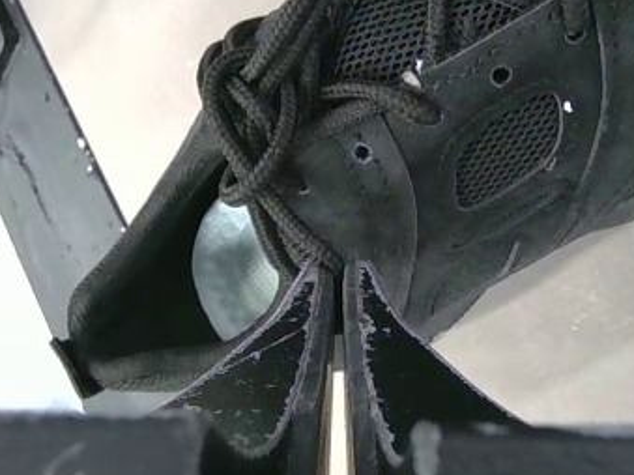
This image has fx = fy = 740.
The camera sees point 98,85 at a depth of 387 millimeters.
From the viewpoint of this photo, point 361,290 is 124 millimeters away.
Seen from the camera, point 6,225 lies at a depth of 487 millimeters.
Seen from the camera, point 509,408 lies further off than point 90,345 by about 39 millimeters.
Point 100,358 has a depth from the camera of 214 millimeters.
The camera's distance to point 513,126 comes out to 142 millimeters.
